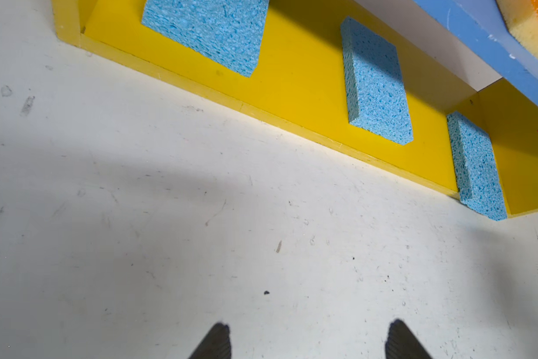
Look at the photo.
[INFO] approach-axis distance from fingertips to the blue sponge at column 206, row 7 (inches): 6.6
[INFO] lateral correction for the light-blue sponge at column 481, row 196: right
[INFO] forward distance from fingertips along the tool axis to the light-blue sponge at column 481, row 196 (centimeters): 22.7
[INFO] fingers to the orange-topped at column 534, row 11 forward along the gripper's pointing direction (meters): 0.125
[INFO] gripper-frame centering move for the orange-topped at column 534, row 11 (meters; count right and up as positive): (0.130, 0.086)
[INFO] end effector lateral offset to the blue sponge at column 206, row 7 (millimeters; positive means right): -70
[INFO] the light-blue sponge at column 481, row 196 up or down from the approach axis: down
